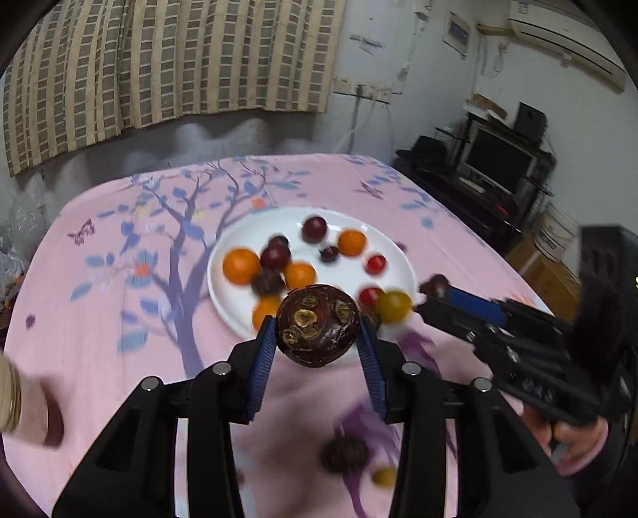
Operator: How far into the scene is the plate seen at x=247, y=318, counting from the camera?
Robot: ~24.3 cm
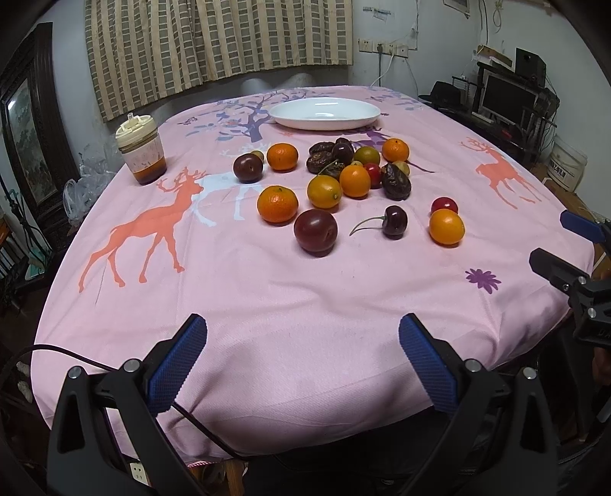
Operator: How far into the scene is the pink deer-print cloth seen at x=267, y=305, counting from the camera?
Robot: ~17.3 cm
